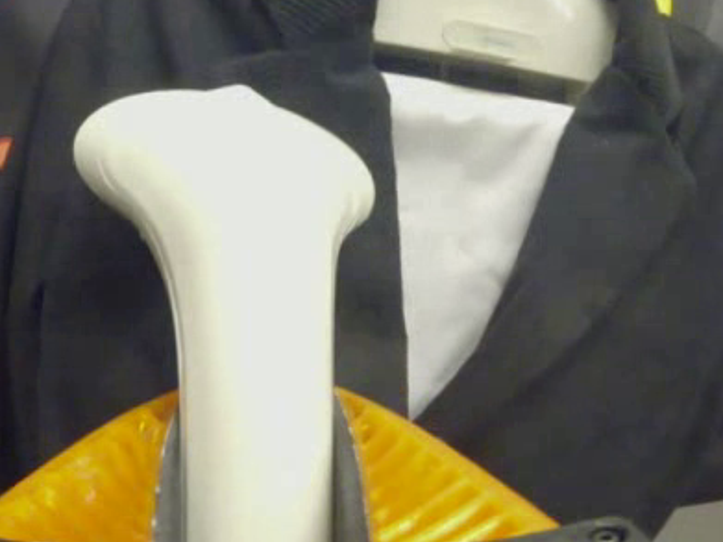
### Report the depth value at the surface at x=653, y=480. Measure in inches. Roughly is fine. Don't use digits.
eleven inches

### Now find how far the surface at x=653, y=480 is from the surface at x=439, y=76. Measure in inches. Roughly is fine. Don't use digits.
ten inches

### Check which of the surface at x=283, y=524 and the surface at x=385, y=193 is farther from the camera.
the surface at x=385, y=193

